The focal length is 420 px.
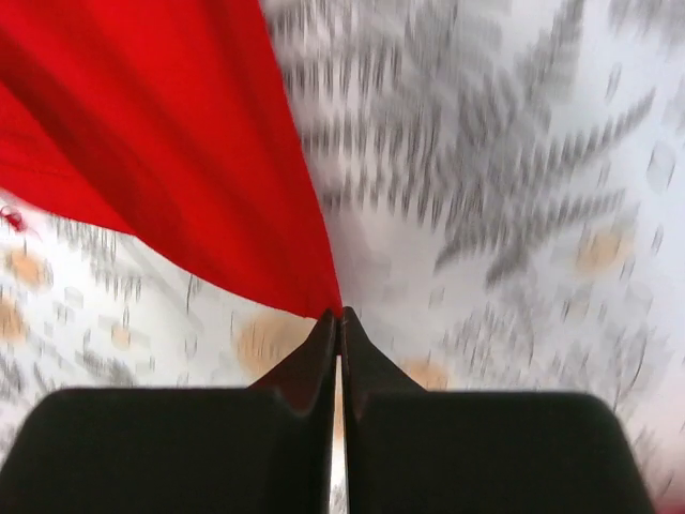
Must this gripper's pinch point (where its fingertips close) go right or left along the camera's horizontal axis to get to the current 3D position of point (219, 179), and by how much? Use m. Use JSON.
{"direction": "left", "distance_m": 0.041}

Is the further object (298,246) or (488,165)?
(298,246)

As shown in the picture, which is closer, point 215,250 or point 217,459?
point 217,459

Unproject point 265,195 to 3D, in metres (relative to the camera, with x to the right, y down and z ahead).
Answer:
(-0.027, -0.023, 0.146)

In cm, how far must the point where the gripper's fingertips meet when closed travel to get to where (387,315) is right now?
2.2

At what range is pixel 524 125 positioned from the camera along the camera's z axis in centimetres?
12.4

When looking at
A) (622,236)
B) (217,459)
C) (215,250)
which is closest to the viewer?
(217,459)

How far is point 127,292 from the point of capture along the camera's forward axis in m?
0.176

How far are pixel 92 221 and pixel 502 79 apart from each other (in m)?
0.153

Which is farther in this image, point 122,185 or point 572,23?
point 122,185

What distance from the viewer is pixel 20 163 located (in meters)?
0.151

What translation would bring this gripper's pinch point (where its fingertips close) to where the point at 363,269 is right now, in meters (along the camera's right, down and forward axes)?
(0.009, -0.016, 0.005)

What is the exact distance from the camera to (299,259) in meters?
0.154

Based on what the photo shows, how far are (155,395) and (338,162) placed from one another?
11.4 centimetres

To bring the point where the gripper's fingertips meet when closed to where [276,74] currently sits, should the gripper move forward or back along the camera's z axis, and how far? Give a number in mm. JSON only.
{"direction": "back", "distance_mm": 21}

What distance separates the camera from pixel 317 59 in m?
0.125

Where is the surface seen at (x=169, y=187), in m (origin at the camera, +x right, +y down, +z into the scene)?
(-0.061, -0.026, 0.148)

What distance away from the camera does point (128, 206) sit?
0.153 metres

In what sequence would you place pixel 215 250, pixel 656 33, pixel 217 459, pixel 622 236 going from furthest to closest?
1. pixel 215 250
2. pixel 622 236
3. pixel 656 33
4. pixel 217 459

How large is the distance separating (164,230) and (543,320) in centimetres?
14.3

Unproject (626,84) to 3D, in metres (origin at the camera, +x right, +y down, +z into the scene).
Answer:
(0.079, -0.049, 0.115)

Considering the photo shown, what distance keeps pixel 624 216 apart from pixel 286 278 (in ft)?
0.376

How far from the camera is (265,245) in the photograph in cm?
15.3

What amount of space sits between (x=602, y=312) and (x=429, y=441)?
14.3cm

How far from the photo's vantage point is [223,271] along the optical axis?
0.159 m

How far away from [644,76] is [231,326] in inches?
6.40

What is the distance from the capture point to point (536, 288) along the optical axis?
146 mm
